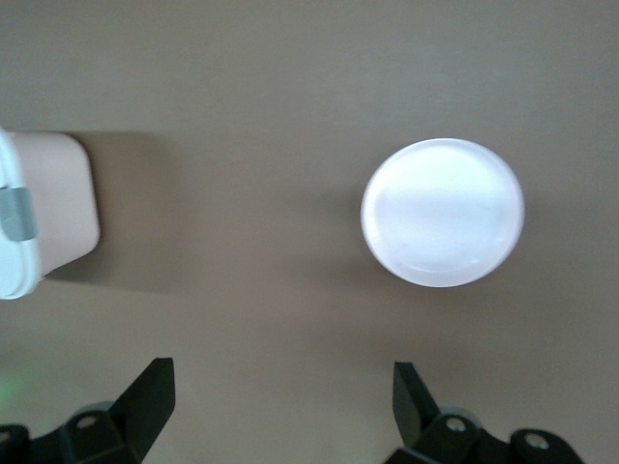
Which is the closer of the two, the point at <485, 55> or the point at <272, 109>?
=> the point at <485, 55>
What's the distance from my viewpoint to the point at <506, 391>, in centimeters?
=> 49.7 cm
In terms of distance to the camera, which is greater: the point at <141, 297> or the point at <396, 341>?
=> the point at <141, 297>
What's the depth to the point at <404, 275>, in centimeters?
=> 48.7 cm
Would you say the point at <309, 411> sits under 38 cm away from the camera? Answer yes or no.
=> no
